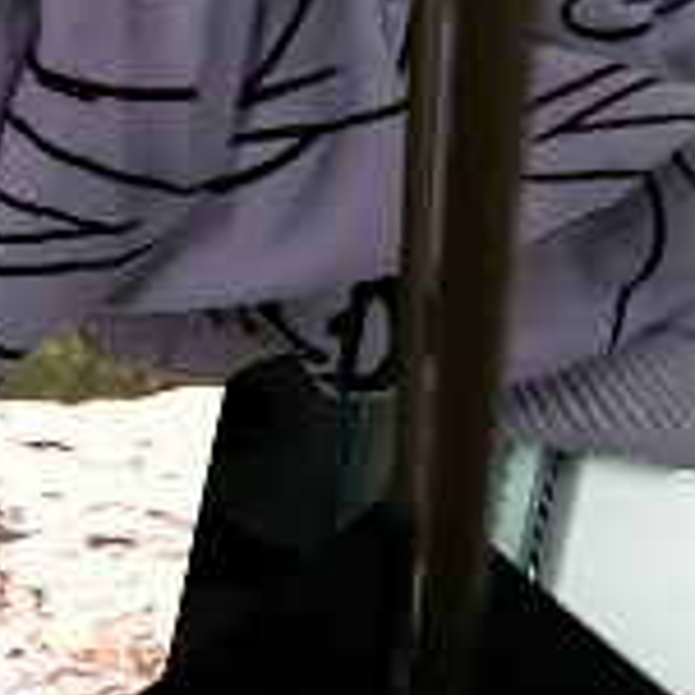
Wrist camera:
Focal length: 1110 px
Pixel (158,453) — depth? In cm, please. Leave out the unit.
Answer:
30.3
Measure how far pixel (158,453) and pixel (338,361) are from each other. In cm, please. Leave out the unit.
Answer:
8.7
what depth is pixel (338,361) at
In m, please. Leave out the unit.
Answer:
0.237
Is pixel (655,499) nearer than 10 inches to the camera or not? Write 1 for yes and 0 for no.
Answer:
0
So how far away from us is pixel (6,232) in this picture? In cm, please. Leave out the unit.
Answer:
18.7
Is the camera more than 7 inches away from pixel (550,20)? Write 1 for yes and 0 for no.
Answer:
1
